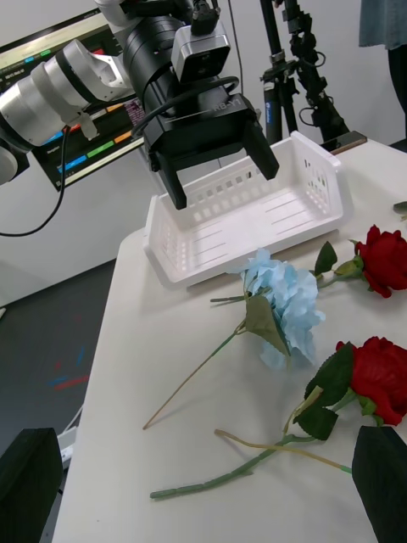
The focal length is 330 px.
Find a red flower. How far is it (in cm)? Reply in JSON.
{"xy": [381, 372], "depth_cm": 30.7}
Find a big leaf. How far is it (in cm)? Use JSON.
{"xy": [335, 376], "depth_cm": 31.8}
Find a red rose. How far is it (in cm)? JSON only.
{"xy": [385, 260], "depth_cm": 41.1}
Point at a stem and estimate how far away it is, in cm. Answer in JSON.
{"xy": [161, 408], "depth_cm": 45.6}
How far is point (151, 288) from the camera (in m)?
0.71
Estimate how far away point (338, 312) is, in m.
0.45
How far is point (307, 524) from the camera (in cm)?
29.0
